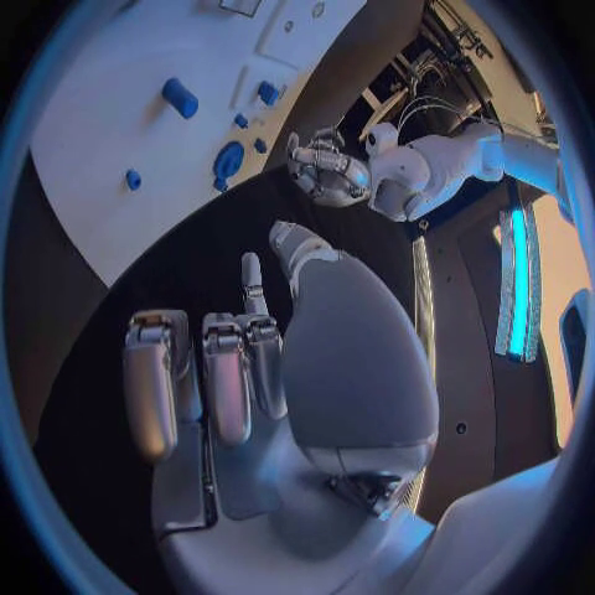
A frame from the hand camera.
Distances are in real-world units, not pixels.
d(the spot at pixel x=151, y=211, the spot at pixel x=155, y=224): 29mm
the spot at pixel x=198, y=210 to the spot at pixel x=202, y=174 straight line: 75mm
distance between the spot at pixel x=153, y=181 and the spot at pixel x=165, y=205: 51mm
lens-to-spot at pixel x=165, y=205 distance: 187mm
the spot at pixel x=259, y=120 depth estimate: 224mm
